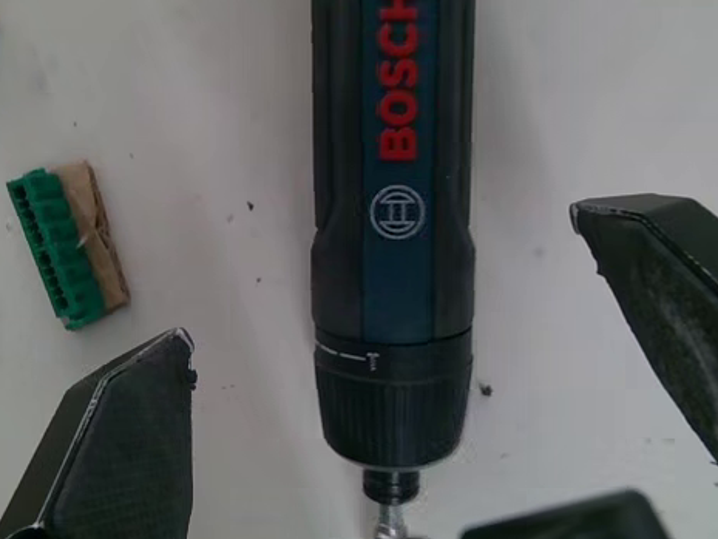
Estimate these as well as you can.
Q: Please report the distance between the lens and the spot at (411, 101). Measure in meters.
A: 0.117 m.
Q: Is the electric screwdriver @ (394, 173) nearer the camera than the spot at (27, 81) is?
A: Yes.
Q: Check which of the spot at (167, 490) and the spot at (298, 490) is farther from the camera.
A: The spot at (298, 490).
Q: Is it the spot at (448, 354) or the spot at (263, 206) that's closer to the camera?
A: The spot at (448, 354).
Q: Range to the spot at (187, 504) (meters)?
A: 0.092 m.
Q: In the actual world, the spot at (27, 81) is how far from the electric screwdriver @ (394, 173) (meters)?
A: 0.113 m.
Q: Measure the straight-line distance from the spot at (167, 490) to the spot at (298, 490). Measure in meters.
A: 0.092 m.
